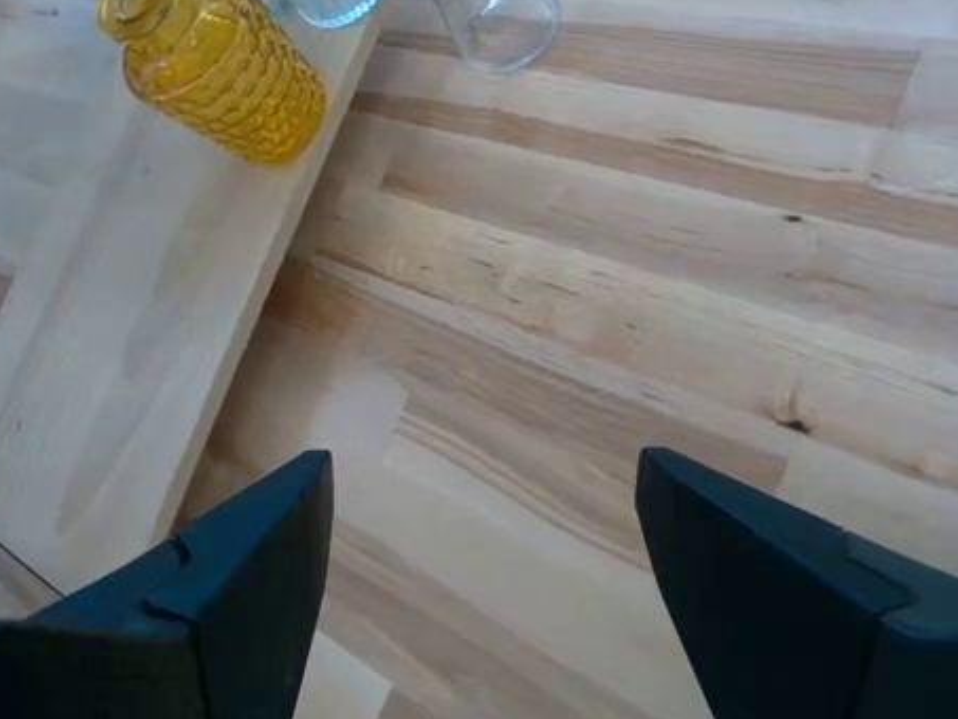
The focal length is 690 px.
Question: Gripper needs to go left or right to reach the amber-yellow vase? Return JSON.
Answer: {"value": "left"}

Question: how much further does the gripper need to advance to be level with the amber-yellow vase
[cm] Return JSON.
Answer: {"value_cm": 23}

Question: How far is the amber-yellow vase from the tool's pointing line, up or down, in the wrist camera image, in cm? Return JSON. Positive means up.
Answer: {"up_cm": 7}

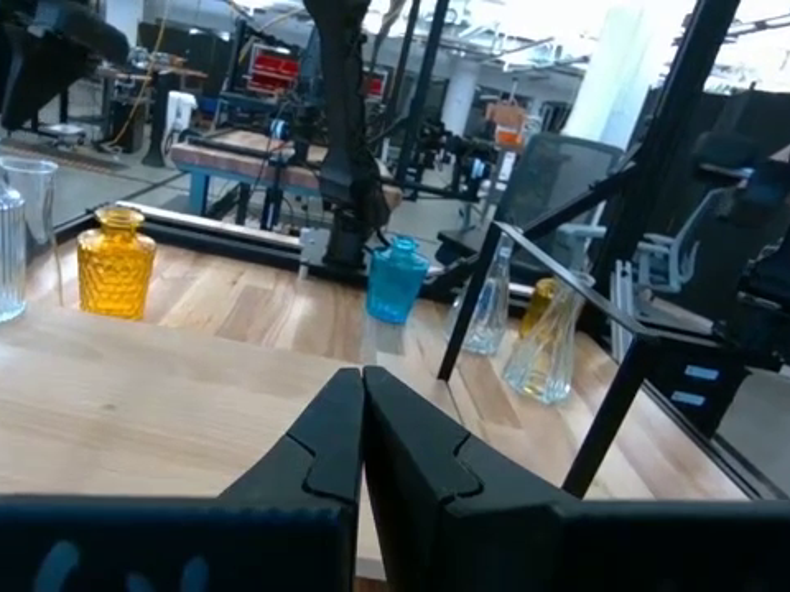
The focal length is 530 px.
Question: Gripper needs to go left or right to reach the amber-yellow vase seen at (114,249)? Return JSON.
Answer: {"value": "left"}

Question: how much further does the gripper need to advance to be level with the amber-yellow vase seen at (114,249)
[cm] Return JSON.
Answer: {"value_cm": 39}

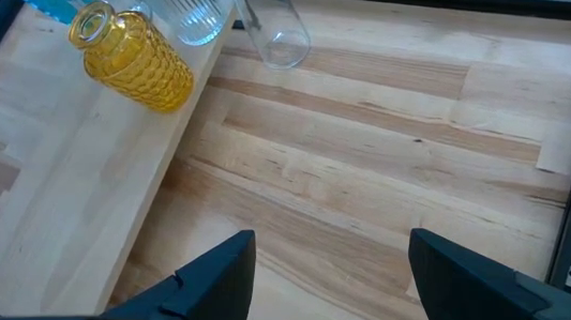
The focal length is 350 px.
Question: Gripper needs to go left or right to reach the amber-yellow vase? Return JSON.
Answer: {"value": "left"}

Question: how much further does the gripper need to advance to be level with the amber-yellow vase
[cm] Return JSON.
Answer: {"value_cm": 21}

